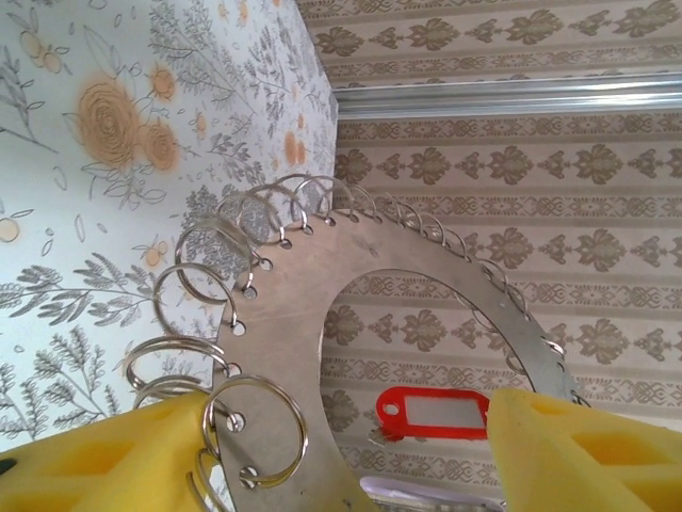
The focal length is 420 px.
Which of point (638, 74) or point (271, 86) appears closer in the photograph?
point (271, 86)

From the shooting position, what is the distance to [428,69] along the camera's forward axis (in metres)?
0.672

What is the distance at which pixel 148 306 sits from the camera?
248 millimetres

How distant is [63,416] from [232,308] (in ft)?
0.485

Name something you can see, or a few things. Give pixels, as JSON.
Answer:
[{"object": "keyring", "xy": [309, 320]}, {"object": "red tag", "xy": [432, 414]}]

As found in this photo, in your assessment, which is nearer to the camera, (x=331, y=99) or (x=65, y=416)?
(x=65, y=416)

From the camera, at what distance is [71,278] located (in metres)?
0.194

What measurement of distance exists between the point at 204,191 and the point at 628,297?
64.3 centimetres

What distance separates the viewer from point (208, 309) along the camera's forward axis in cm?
31.6

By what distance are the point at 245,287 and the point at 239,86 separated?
0.297 metres

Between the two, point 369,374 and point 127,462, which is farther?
point 369,374

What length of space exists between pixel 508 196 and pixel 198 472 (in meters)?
0.695

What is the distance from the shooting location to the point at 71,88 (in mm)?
190

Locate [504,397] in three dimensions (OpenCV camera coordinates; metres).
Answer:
(0.033, 0.029, 0.085)

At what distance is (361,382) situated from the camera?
689 millimetres

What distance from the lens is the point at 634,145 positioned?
0.666m

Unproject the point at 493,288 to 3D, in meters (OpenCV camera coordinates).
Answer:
(0.048, 0.010, 0.132)

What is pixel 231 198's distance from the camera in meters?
0.343
